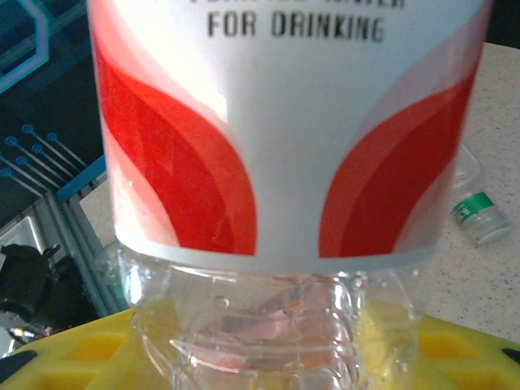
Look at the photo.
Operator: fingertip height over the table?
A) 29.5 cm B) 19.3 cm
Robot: A) 29.5 cm
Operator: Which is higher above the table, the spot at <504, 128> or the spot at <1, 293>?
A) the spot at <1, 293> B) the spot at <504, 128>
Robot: A) the spot at <1, 293>
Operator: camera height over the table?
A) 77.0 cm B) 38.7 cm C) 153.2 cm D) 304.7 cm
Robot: B) 38.7 cm
